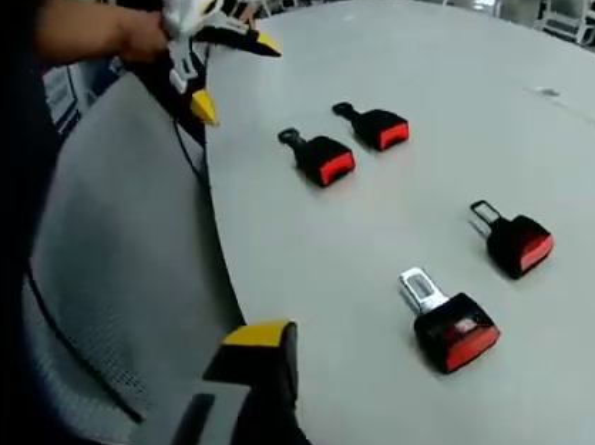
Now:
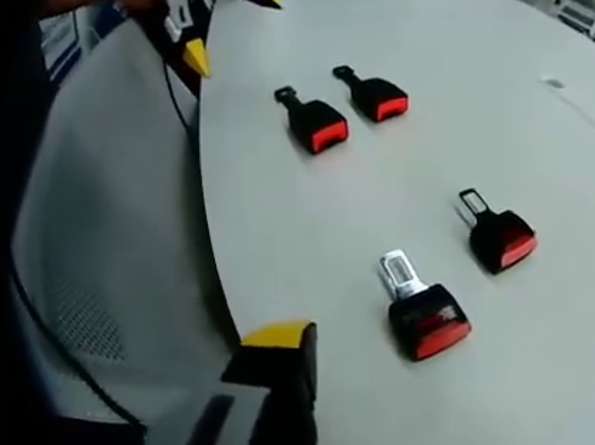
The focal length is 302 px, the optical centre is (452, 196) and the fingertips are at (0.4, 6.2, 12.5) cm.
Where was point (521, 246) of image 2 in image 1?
[539, 247]
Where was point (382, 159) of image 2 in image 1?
[390, 185]
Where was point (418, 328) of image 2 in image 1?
[445, 340]
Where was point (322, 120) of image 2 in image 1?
[328, 153]
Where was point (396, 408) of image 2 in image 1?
[430, 423]
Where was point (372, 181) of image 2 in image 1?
[382, 206]
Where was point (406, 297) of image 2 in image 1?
[429, 311]
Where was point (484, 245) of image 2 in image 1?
[502, 252]
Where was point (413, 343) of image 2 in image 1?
[442, 355]
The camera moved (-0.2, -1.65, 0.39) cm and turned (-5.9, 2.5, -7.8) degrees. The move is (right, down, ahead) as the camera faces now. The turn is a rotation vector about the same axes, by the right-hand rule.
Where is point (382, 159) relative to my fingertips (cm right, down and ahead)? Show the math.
Same point in image 1: (390, 185)
Lens distortion: small
Corrected for the turn = (390, 185) rotated by (5.9, -2.5, 7.8) degrees = (380, 144)
Shift in y = 144 - 159 = -15 px
Pixels from centre = 144 - 196 = -52 px
Depth = (focal length * move down - pixels from centre * move ahead) / shift = (302 * (-1.65) - (-52) * 0.39) / (-15) = (-498.3 - (-20.28)) / (-15) = -478.02 / (-15) = 31.9 cm
Right of the camera ~ -7.6 cm
Down from the camera ~ -4.0 cm
From the fingertips = (right, down, depth) - fingertips = (-7.6, -4.0, 31.9) - (0.4, 6.2, 12.5) = (-8.0, -10.2, 19.4) cm
Is that point where the fingertips would close? no
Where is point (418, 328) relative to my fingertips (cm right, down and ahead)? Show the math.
Same point in image 1: (445, 340)
Lens distortion: large, but it has little effect on this depth
Corrected for the turn = (445, 340) rotated by (5.9, -2.5, 7.8) degrees = (416, 301)
Shift in y = 301 - 328 = -27 px
Pixels from centre = 301 - 196 = 105 px
Depth = (focal length * move down - pixels from centre * move ahead) / shift = (302 * (-1.65) - 105 * 0.39) / (-27) = (-498.3 - 40.95) / (-27) = -539.25 / (-27) = 20.0 cm
Right of the camera ~ -2.4 cm
Down from the camera ~ 9.4 cm
From the fingertips = (right, down, depth) - fingertips = (-2.4, 9.4, 20.0) - (0.4, 6.2, 12.5) = (-2.8, 3.2, 7.5) cm
Is that point where the fingertips would close? no
